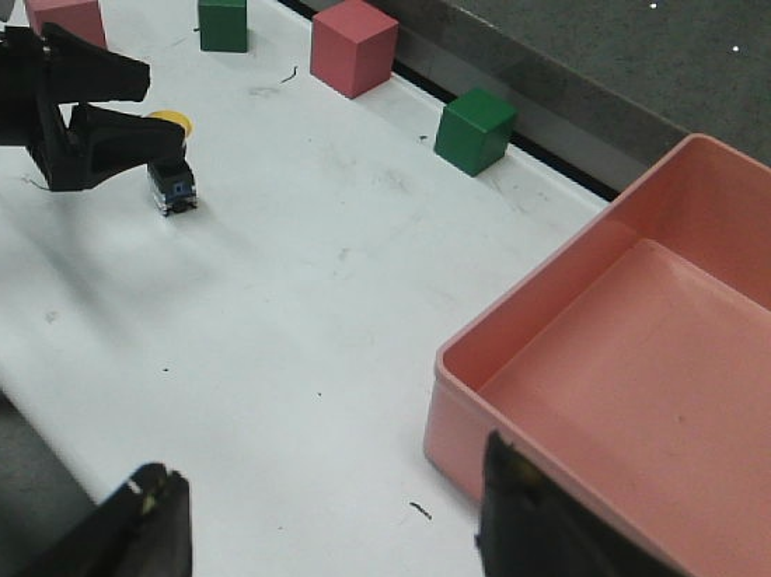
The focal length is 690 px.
> Is the salmon-pink plastic bin at (620, 364) located at the right of the gripper, in this picture?
Yes
> please estimate depth for the salmon-pink plastic bin at (620, 364)
[centimeters] No need to be exact.
50 cm, roughly.
